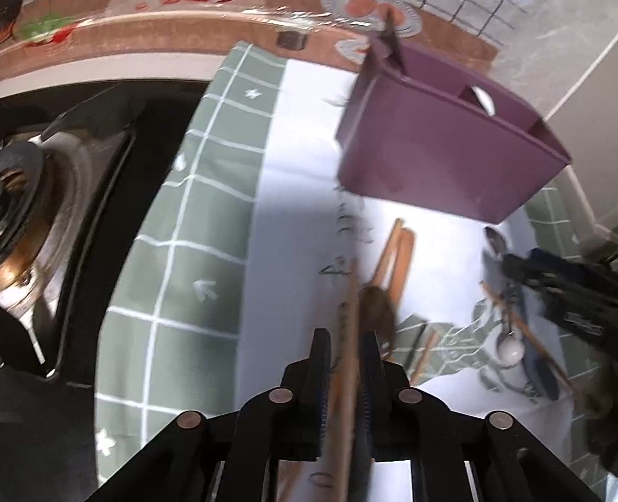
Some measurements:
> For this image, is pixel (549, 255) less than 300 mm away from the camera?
yes
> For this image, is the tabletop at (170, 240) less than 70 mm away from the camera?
no
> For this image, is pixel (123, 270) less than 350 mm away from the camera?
yes
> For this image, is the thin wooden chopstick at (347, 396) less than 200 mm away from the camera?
yes
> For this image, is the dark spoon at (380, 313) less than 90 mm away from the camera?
no
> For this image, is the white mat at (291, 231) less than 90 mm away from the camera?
no
